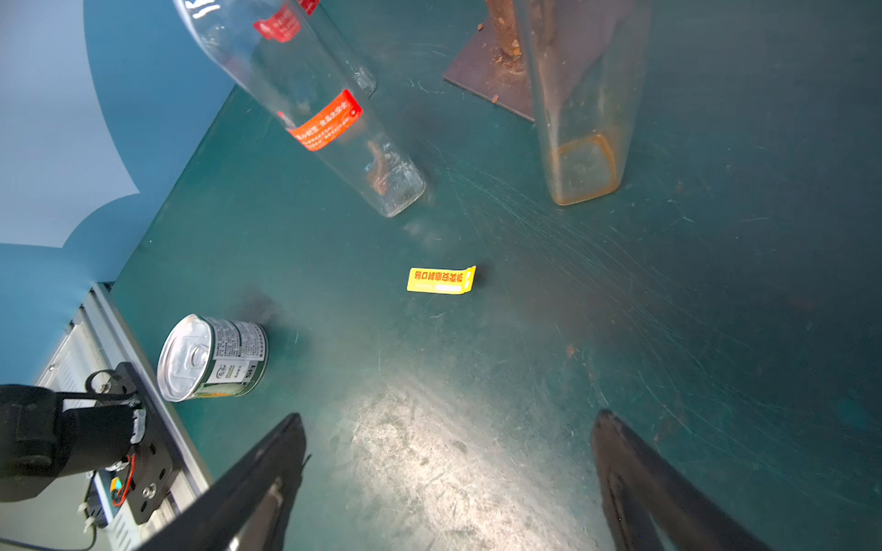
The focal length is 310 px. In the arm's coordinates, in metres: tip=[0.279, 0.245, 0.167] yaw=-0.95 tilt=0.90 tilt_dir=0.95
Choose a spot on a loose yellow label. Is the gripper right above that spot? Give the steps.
Loose yellow label: pixel (441, 280)
Going straight down, the gripper lands at: (522, 410)
Offset right in the image ≈ -0.064 m
Offset up in the image ≈ 0.101 m
Image right, in the arm's axes = (cos(yaw), sin(yaw)) = (cos(-0.95), sin(-0.95)) = (0.582, -0.813)
Image up, in the arm's axes = (-sin(yaw), cos(yaw)) = (0.813, 0.582)
Move = offset right * image right + offset up * image up = -0.064 * (0.582, -0.813) + 0.101 * (0.813, 0.582) = (0.045, 0.111) m
New position = tip + move = (0.279, 0.245) + (0.045, 0.111) = (0.324, 0.356) m
Length of the move = sqrt(0.045^2 + 0.111^2) = 0.120 m
Lined up (within 0.02 m)? 0.120 >= 0.02, so no
